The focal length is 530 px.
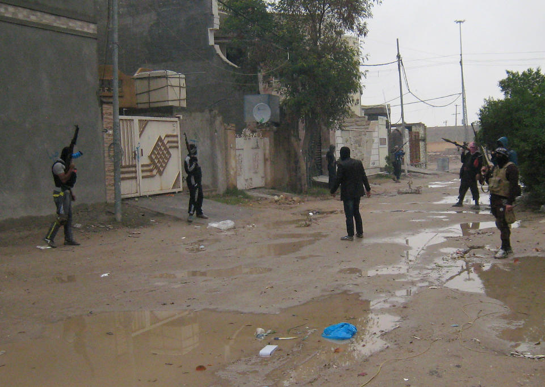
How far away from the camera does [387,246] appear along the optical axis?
9227mm

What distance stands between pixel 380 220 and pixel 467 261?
5.11 meters

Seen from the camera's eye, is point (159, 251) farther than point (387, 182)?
No

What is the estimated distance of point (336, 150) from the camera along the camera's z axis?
28.1m

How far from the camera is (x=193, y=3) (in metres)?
23.6

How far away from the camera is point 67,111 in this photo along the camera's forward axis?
39.8 feet

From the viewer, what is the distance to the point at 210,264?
844 cm

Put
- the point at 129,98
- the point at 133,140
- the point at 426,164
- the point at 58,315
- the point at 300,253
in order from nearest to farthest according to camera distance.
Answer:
the point at 58,315 → the point at 300,253 → the point at 133,140 → the point at 129,98 → the point at 426,164

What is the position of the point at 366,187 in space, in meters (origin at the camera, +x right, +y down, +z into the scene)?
(1.85, -0.11, 10.41)

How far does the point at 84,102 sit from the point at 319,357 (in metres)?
10.1

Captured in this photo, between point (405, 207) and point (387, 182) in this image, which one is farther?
point (387, 182)

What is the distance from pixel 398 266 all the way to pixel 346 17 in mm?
14960

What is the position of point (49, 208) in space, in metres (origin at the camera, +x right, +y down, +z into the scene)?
(-4.93, 0.34, 11.67)

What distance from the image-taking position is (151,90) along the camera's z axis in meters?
16.6

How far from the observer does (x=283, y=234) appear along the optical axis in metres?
11.5

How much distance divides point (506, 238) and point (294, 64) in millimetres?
13586

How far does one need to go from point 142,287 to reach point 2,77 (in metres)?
6.51

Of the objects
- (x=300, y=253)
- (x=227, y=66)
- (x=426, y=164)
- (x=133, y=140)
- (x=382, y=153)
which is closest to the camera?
(x=300, y=253)

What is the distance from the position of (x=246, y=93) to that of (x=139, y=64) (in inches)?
212

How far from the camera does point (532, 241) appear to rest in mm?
8766

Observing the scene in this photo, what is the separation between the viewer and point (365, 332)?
195 inches

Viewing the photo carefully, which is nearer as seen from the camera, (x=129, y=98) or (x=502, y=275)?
(x=502, y=275)

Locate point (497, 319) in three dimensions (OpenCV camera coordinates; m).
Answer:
(2.19, 1.23, 5.12)
